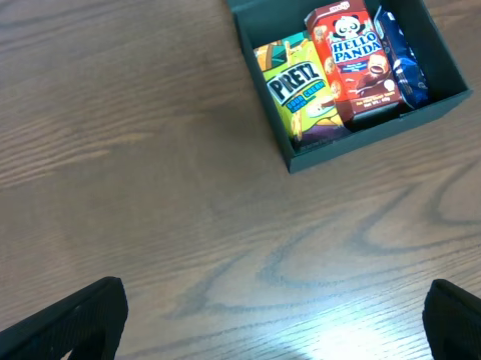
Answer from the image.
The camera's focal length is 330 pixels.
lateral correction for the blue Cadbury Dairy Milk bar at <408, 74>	Right
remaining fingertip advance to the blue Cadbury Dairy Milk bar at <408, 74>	32.5cm
